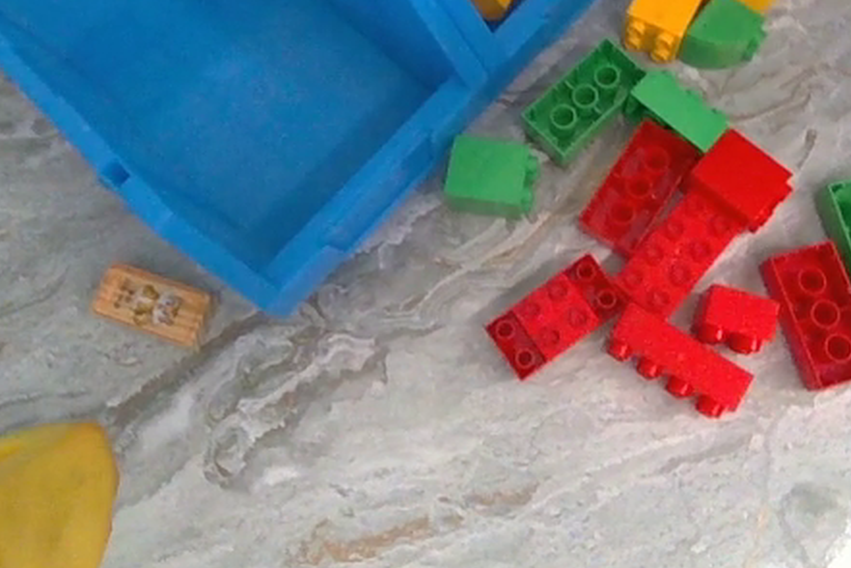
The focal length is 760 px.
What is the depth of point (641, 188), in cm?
38.3
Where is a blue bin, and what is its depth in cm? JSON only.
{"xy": [259, 58], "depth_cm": 43.9}
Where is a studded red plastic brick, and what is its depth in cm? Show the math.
Location: (657, 157)
Endpoints: (604, 241), (674, 133)
Size in the image = sqrt((674 - 604)**2 + (241 - 133)**2) = 129 px
Physical size ~ 6.6 cm
Depth = focal length * physical size / size in the image = 760 * 6.6 / 129 = 38.9 cm
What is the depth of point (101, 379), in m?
0.39
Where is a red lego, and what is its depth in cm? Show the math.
Location: (828, 335)
Endpoints: (795, 252), (847, 382)
Size in the image = sqrt((847 - 795)**2 + (382 - 252)**2) = 140 px
Physical size ~ 6.3 cm
Depth = focal length * physical size / size in the image = 760 * 6.3 / 140 = 34.2 cm
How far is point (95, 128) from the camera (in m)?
0.32
